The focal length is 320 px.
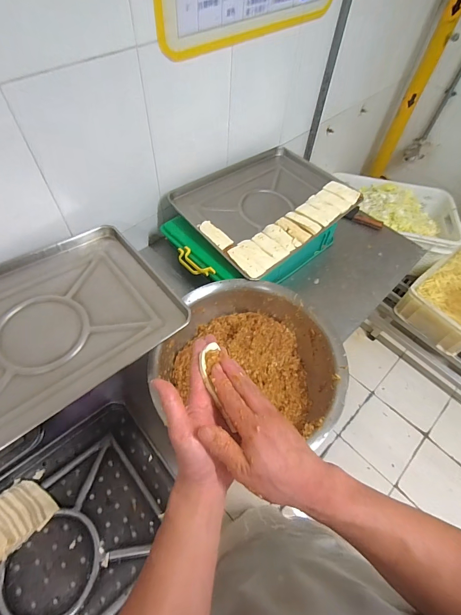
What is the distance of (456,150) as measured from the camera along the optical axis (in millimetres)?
1818

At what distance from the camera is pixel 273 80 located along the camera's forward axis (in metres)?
1.088

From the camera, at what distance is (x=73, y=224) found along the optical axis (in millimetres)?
885

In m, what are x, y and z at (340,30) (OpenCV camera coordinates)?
(0.377, -0.948, 1.103)

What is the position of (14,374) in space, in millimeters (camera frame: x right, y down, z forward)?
(-446, 139, 667)

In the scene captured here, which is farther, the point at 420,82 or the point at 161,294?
the point at 420,82

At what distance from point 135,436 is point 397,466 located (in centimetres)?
126.3

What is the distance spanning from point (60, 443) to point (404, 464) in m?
1.444

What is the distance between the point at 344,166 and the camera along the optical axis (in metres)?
1.890

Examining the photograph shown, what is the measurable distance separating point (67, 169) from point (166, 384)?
67.2 centimetres

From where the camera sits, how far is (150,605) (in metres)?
0.327

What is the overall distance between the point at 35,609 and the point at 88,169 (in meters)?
0.955

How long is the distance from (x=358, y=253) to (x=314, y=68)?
0.699m

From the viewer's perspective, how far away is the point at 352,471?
4.758 ft

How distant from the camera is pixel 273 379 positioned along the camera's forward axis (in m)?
0.846

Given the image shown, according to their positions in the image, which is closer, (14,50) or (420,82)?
(14,50)

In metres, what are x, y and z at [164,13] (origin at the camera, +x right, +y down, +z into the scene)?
(-0.143, -0.643, 0.705)

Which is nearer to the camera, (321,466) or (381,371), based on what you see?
(321,466)

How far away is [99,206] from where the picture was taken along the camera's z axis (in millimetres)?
913

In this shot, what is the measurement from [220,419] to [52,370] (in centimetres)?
44.5

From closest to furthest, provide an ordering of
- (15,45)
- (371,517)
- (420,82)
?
(371,517)
(15,45)
(420,82)

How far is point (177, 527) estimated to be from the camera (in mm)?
362

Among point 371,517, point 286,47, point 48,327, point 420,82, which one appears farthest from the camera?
point 420,82
